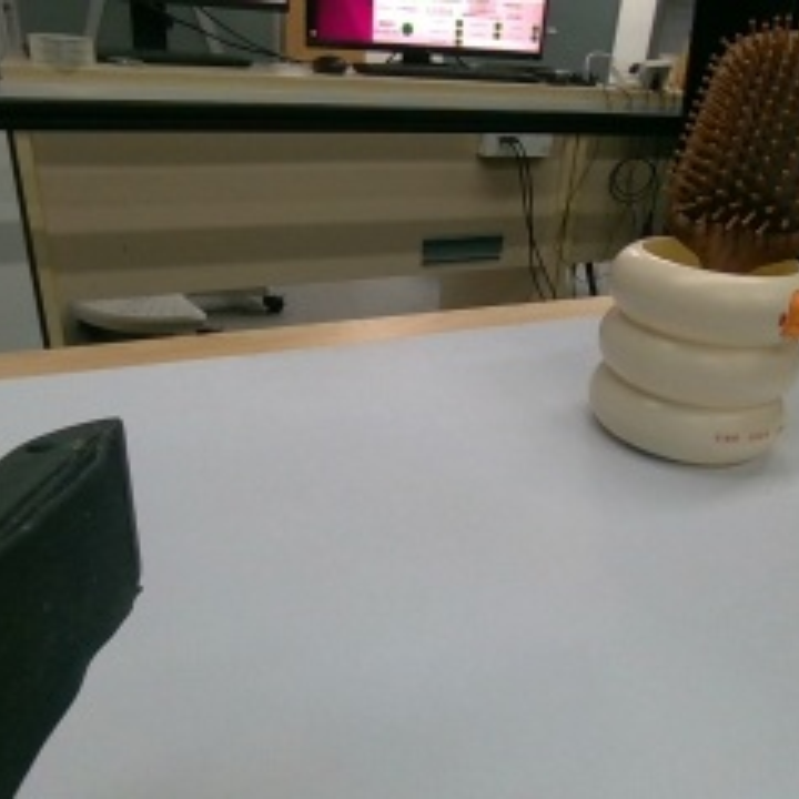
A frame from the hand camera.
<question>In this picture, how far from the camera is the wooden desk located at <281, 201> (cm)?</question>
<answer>Depth: 147.7 cm.</answer>
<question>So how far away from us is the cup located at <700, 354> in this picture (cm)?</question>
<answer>About 34.4 cm from the camera.</answer>
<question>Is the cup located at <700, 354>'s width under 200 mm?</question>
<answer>yep</answer>
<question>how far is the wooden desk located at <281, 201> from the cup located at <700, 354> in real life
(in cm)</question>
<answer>125.9 cm</answer>
